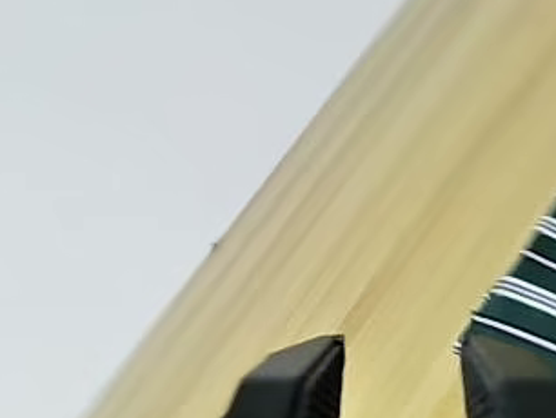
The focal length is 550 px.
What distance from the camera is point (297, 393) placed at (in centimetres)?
7.0

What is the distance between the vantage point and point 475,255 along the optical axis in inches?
11.66

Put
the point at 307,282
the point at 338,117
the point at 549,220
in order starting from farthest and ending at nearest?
the point at 338,117, the point at 307,282, the point at 549,220

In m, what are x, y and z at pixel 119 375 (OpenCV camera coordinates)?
(-0.203, 0.216, 0.736)

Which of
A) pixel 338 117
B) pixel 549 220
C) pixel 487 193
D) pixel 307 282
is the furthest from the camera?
pixel 338 117

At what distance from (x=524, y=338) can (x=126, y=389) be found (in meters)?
0.557

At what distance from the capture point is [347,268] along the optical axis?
0.419 m

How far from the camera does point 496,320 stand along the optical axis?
240 mm

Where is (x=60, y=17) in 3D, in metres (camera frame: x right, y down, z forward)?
(-0.248, -0.220, 0.757)

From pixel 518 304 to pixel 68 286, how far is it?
2.171 ft

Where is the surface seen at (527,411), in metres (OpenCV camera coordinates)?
(0.030, 0.025, 0.061)

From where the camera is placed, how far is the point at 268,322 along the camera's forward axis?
46.6 centimetres

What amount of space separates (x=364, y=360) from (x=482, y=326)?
0.088 meters

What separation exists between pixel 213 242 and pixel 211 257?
59 millimetres

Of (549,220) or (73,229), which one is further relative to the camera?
(73,229)

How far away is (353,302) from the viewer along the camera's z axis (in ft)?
1.226

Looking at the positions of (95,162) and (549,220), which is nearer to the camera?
(549,220)

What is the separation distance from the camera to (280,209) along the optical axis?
66.9 cm

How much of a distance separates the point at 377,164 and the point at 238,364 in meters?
0.224

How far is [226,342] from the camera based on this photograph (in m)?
0.517

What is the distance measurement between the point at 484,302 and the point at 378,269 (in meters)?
0.125

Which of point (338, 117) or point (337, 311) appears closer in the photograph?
point (337, 311)

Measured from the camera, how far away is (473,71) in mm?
495
